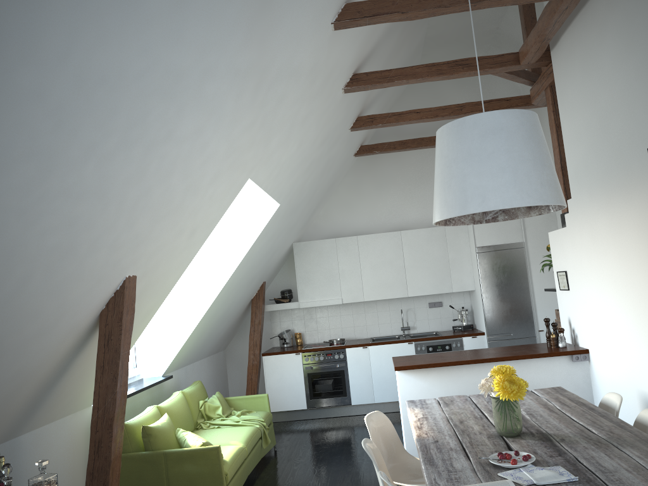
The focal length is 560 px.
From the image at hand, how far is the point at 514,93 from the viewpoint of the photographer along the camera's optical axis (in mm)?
8147

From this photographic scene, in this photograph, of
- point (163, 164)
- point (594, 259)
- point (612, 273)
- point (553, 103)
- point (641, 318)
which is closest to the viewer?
point (163, 164)

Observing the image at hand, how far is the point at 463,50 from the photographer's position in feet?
25.5

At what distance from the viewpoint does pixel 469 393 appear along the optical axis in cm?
496

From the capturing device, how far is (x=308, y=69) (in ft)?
13.4

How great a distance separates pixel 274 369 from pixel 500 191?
5289 millimetres

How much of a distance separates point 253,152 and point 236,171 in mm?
196

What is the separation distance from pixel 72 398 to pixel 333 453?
281 cm

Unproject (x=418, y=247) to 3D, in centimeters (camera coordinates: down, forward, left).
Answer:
(6, 765, -129)

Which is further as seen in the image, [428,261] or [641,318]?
[428,261]

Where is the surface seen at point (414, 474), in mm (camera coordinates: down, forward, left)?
(1510, 3654, -591)

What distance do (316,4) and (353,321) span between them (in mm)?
5330

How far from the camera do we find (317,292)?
304 inches

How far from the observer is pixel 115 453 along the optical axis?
3.40 metres

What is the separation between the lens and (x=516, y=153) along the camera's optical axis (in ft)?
9.07

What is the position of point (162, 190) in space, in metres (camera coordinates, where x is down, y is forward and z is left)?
(-0.30, 3.16, 0.91)

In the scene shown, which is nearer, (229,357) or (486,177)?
(486,177)

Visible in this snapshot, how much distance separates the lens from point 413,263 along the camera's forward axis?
7.64 metres

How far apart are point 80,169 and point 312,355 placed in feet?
17.8

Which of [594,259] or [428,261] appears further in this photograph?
[428,261]

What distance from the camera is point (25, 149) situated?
78.2 inches

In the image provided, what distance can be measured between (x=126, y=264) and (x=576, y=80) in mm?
3672

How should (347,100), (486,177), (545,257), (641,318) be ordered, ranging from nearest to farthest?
1. (486,177)
2. (641,318)
3. (347,100)
4. (545,257)
